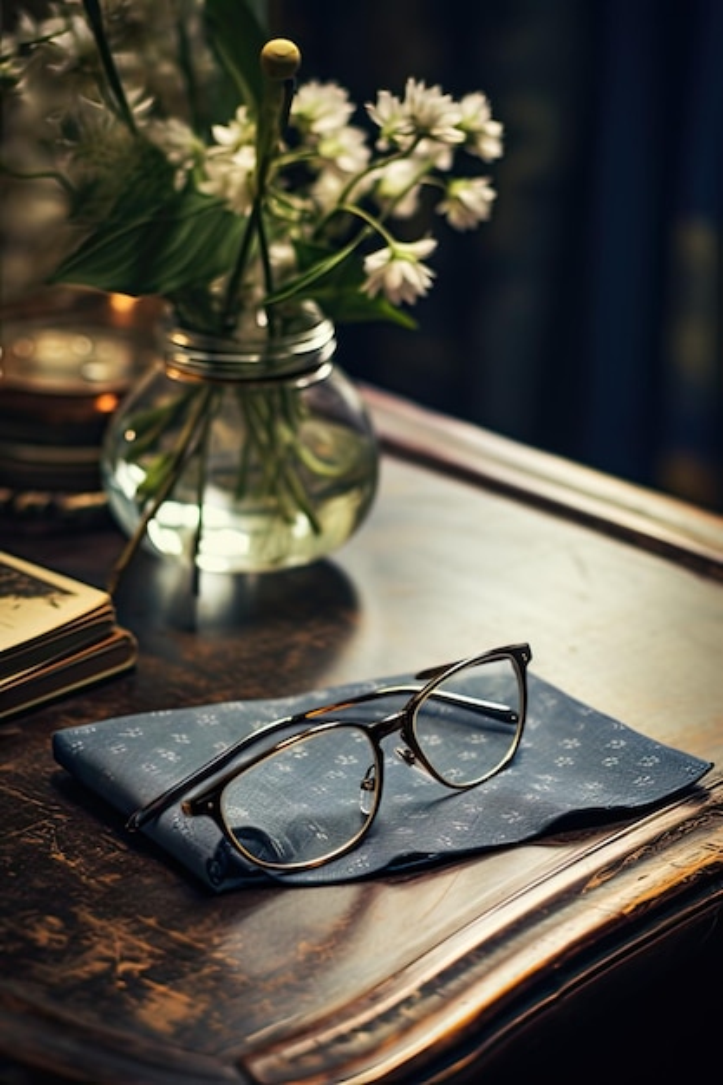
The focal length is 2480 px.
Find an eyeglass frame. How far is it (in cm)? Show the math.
Pixel: (364, 725)
Endpoints: (129, 829), (524, 683)
Size in pixels = √((524 − 129)² + (829 − 683)²) = 421 px
Real size ≈ 14.5 cm
Depth = focal length × real size / size in pixels = 2480 × 14.5 / 421 = 85.4 cm
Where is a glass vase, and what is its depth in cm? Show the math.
Pixel: (243, 449)
Endpoints: (111, 508), (358, 394)
Size in pixels = √((358 − 111)² + (508 − 394)²) = 272 px
Real size ≈ 11.1 cm
Depth = focal length × real size / size in pixels = 2480 × 11.1 / 272 = 101.2 cm
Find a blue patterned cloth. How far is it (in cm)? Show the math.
Pixel: (413, 805)
Endpoints: (59, 763), (704, 773)
Size in pixels = √((704 − 59)² + (773 − 763)²) = 645 px
Real size ≈ 22.6 cm
Depth = focal length × real size / size in pixels = 2480 × 22.6 / 645 = 86.9 cm
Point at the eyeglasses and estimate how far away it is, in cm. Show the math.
Pixel: (349, 760)
Endpoints: (130, 829), (526, 690)
Size in pixels = √((526 − 130)² + (829 − 690)²) = 420 px
Real size ≈ 14.7 cm
Depth = focal length × real size / size in pixels = 2480 × 14.7 / 420 = 86.8 cm
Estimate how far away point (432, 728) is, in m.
0.913
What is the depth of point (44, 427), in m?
1.108
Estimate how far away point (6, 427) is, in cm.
111.1
